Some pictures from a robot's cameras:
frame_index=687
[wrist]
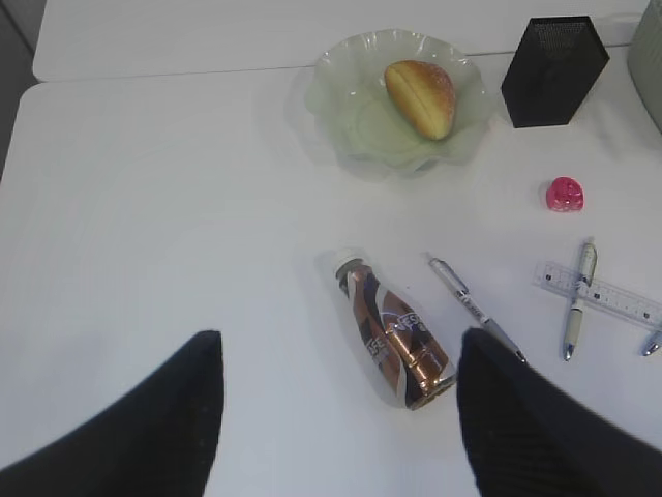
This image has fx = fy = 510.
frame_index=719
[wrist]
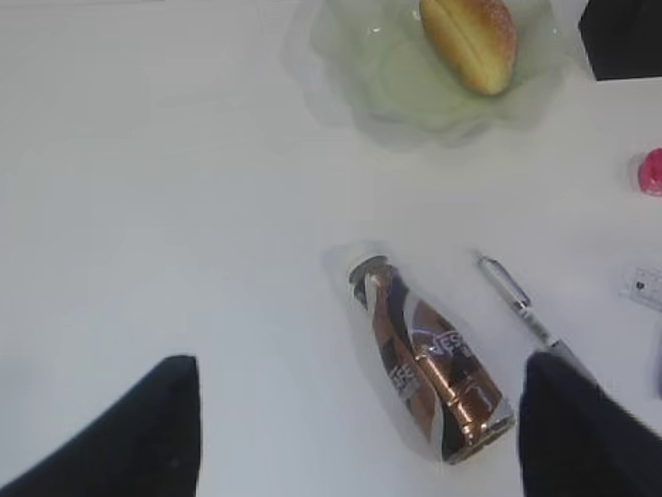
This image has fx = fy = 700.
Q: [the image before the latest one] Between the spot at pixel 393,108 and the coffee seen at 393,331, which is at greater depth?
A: the spot at pixel 393,108
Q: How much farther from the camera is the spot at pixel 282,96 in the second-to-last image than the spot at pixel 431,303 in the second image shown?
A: 0.130 m
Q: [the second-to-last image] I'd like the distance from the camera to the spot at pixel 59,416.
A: 0.469 m
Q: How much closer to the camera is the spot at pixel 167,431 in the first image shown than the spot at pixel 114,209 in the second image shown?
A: 0.485 m
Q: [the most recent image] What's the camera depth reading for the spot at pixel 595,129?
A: 0.608 m
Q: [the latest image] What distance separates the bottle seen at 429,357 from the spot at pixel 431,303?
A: 0.082 m
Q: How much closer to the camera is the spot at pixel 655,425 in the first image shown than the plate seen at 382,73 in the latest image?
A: 0.159 m
